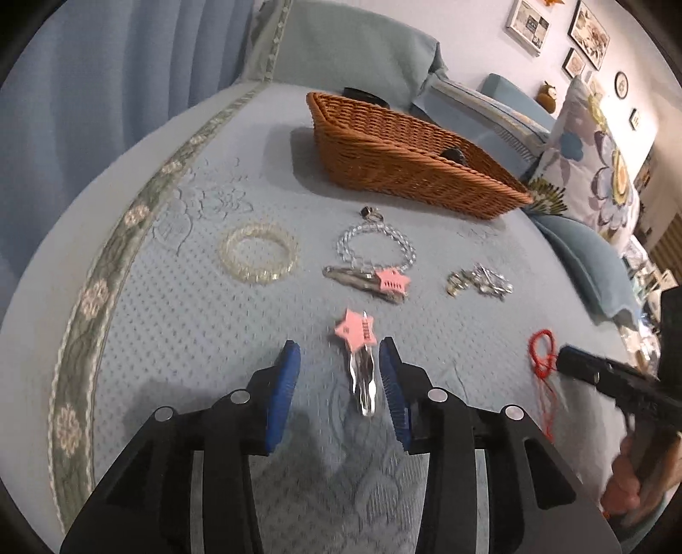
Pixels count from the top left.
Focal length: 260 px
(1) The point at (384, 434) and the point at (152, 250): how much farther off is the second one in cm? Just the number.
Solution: 3.4
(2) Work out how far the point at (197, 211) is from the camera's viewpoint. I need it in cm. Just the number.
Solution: 18.0
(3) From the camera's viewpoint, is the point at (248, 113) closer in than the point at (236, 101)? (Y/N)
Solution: Y
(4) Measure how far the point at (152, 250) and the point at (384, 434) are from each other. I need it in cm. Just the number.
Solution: 18.2
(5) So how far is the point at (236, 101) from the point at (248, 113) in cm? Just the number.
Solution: 15.5
